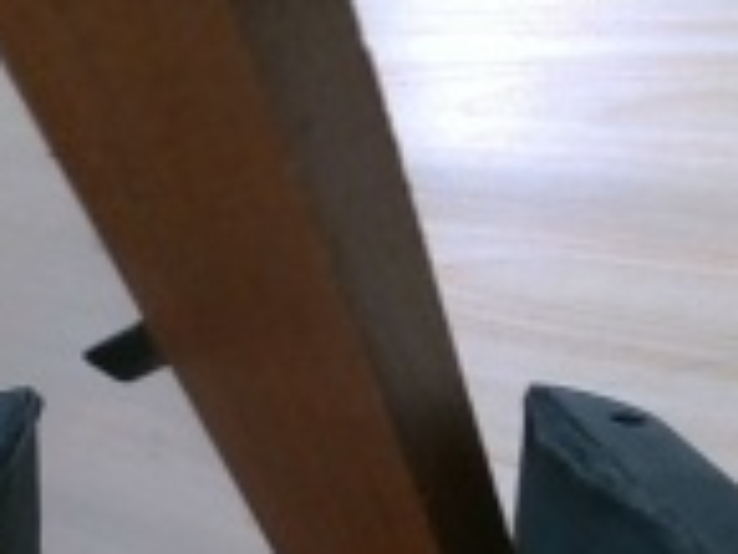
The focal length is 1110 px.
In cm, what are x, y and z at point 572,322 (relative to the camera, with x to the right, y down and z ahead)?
(4.8, 1.2, 28.1)

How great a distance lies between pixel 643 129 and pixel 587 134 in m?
0.015

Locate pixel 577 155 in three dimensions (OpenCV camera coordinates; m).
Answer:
(0.056, -0.033, 0.324)

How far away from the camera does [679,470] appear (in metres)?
0.088

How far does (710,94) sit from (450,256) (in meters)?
0.084

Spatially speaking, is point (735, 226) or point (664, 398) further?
point (735, 226)

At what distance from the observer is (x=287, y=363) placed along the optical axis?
0.070 metres

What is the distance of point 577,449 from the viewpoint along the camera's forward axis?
0.093m

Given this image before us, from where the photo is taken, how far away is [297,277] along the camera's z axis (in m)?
0.064

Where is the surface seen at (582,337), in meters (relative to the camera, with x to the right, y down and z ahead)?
(0.050, 0.015, 0.277)

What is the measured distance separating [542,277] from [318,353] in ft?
0.760

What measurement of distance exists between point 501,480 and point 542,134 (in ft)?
0.401

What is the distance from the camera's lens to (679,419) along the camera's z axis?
0.254 m

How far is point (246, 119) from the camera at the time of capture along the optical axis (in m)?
0.057

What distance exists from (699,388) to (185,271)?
0.211m

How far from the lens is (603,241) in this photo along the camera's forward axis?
11.76 inches

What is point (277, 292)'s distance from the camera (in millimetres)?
65

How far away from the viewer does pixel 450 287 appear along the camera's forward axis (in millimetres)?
301
